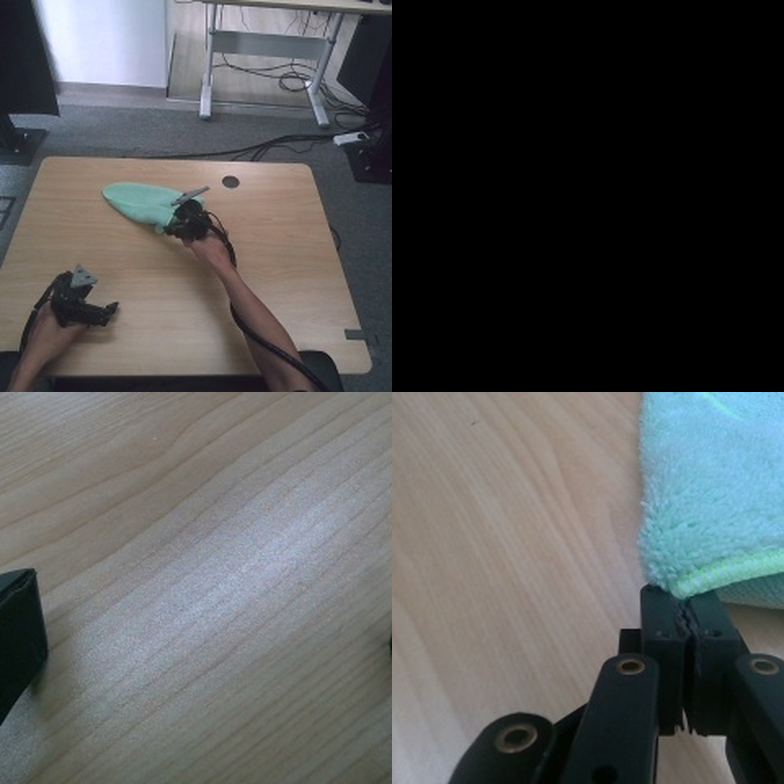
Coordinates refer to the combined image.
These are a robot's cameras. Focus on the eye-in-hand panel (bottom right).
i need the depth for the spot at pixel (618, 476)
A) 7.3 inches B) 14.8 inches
A)
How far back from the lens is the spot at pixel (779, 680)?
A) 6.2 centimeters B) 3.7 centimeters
A)
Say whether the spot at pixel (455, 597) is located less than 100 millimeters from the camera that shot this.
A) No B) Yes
A)
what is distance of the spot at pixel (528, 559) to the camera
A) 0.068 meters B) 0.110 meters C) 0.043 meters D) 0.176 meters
D)
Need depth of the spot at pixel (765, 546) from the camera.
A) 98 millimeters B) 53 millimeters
A)
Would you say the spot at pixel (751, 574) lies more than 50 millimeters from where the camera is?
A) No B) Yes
B)
